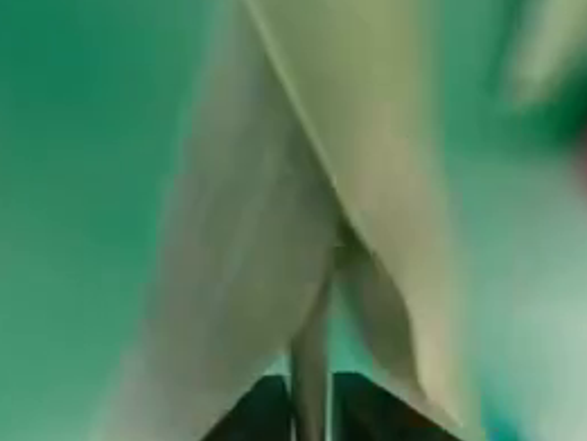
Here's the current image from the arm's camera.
Prompt: How far away does the surface at column 129, row 163 sit from the point where this was shot (mm)?
Response: ~141 millimetres

Prompt: how far apart the surface at column 159, row 114 and the surface at column 554, row 186
In mm, please.
Response: ~124 millimetres

Prompt: How much more remote from the camera is the surface at column 504, row 186 than the surface at column 77, row 193 (mm)?
Response: ~64 millimetres

Prompt: How far does the surface at column 319, row 143 lie from the point of view of this shot (mm)?
Response: ~156 millimetres

Prompt: Is it the surface at column 554, row 186 or the surface at column 570, row 10 that's closer to the camera?
Response: the surface at column 570, row 10

Prompt: What is the Euclidean distance between the surface at column 570, row 10 and the surface at column 319, row 143 (mm)?
Response: ~65 millimetres

